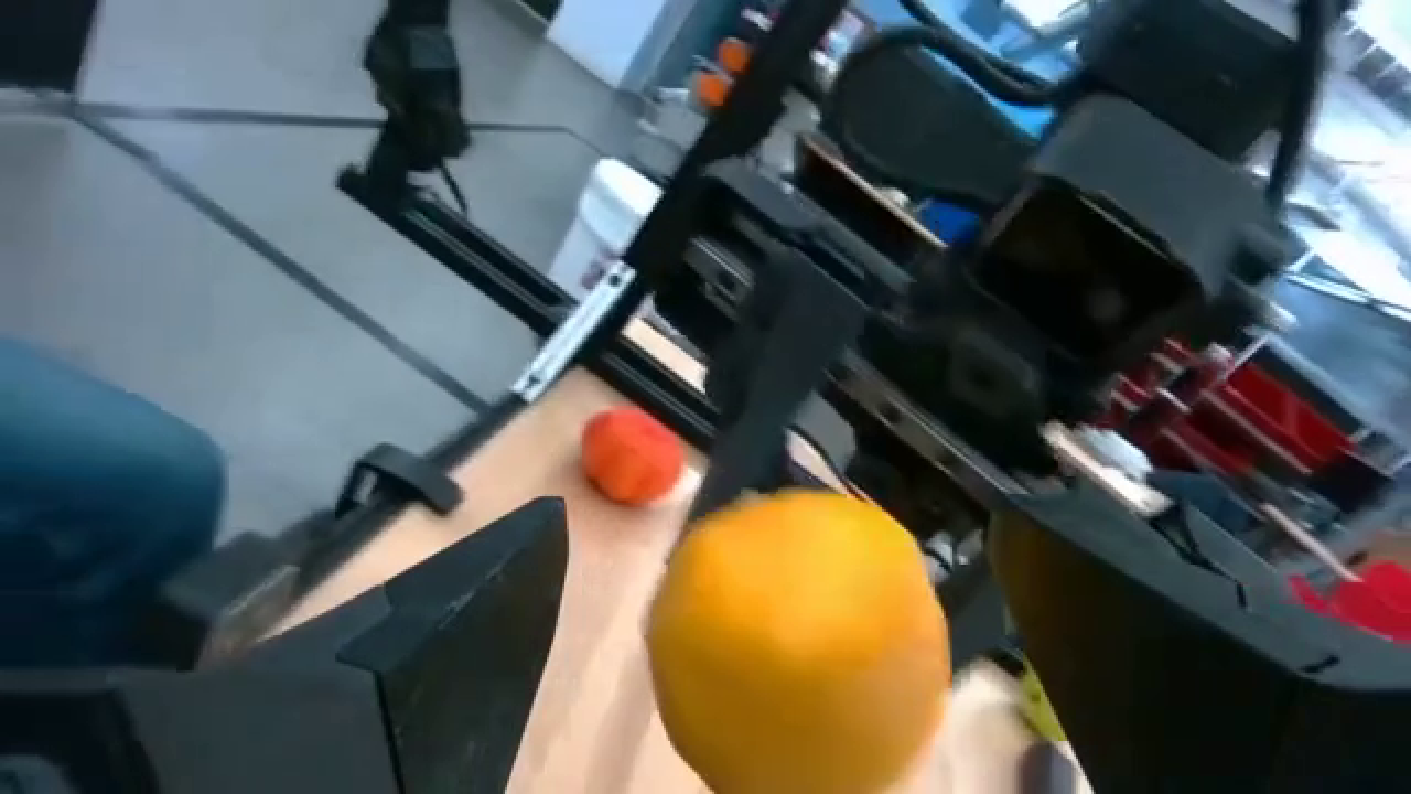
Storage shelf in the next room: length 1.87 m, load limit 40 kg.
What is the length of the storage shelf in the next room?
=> 1.87 m
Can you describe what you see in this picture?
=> A tilted, slightly blurry view shows my dark gripper fingers around a yellow-orange fruit-like object above a light wooden table, with a red-orange round object, black robot equipment and a cluttered workspace beyond.
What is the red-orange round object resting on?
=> It is resting on a light wood-coloured tabletop.
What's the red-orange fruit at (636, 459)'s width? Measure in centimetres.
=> 7.8 cm
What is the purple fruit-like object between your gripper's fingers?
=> The fruit-like object between my gripper's fingers is yellow-orange, not purple.
